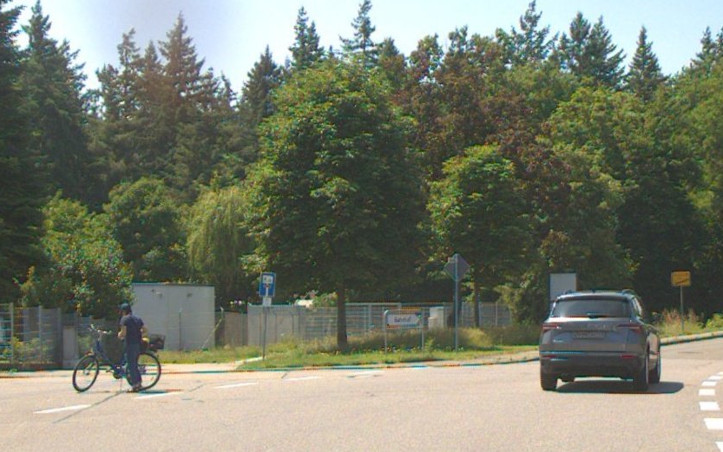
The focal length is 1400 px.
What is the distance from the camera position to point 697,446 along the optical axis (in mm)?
14149

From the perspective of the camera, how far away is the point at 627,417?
57.2 ft

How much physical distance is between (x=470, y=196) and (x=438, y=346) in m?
7.45

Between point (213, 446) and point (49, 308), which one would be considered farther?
point (49, 308)

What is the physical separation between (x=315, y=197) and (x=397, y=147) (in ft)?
11.7

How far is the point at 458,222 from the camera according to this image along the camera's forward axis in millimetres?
50123

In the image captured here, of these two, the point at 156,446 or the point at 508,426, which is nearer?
the point at 156,446

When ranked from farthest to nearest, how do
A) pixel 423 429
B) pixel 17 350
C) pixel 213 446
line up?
pixel 17 350
pixel 423 429
pixel 213 446

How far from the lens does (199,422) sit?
17.6 m

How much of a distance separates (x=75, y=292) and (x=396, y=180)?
1203 cm

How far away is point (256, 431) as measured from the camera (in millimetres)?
16054

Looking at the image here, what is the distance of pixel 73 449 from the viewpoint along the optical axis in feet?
48.4

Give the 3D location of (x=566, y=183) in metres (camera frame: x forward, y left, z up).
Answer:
(57.94, -8.48, 1.67)

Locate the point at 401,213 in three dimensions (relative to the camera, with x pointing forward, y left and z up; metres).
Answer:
(47.28, -1.34, 0.39)

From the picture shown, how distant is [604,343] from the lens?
869 inches

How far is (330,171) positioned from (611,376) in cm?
2359

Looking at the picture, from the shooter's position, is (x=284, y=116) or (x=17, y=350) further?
(x=284, y=116)

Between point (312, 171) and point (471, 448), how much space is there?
31982 millimetres

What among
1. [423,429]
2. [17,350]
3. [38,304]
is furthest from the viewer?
[38,304]

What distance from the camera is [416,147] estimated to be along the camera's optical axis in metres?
56.5

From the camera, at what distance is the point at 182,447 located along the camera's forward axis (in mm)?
14666

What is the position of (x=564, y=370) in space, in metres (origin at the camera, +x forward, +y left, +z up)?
(22.44, -3.28, -2.22)

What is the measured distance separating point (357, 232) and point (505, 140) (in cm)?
1018
